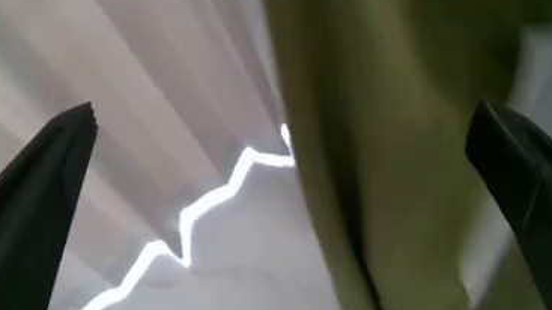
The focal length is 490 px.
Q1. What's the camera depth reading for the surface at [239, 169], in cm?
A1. 147.0 cm

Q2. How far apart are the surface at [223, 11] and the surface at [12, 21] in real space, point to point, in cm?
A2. 47.6 cm

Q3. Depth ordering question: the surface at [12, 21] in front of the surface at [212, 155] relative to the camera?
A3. yep

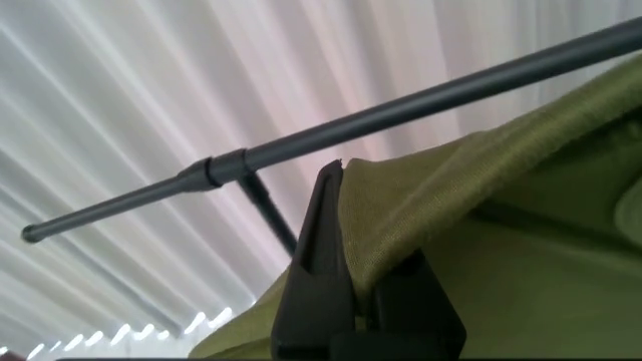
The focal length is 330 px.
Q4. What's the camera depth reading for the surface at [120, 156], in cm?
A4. 113.3 cm

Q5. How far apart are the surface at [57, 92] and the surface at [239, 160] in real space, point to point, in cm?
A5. 100.8 cm

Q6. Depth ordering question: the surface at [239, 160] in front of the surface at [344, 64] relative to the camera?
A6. yep

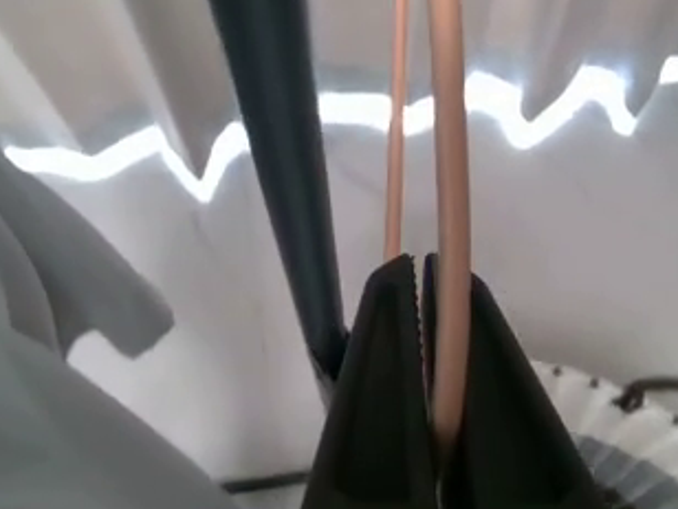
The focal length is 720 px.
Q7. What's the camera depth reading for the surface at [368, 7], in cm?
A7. 112.1 cm

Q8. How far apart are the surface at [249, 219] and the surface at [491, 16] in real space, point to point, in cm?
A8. 51.8 cm

